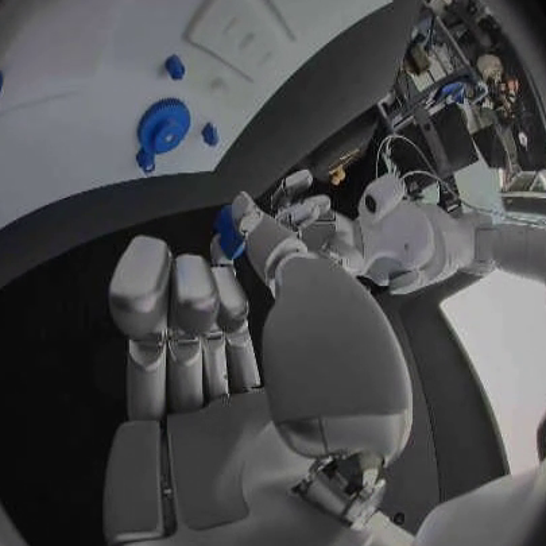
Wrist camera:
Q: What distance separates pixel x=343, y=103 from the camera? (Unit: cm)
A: 37.2 cm
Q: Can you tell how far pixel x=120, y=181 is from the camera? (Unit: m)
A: 0.169 m
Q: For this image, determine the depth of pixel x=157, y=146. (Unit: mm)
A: 152 mm
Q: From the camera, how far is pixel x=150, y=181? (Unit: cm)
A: 22.4 cm
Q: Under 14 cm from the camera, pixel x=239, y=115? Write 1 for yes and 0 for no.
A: 0
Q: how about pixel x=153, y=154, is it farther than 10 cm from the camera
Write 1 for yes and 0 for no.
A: 1
